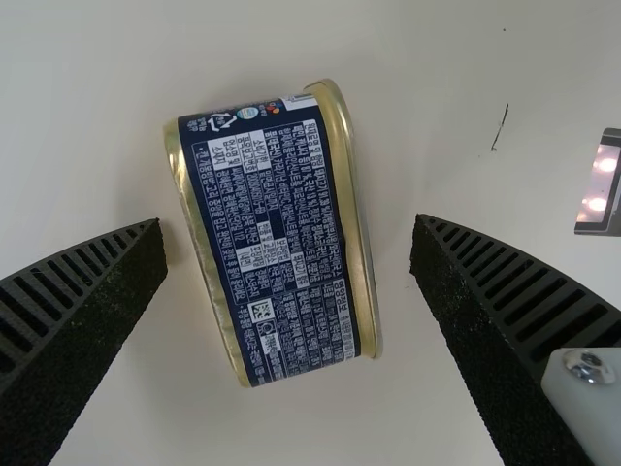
distance from camera to the can at <276, 249>: 11.2 cm
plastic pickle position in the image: Can't see any plastic pickle
the spot at pixel <279, 292> or the spot at pixel <176, 318> farther away: The spot at pixel <176, 318>
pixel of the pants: Not visible
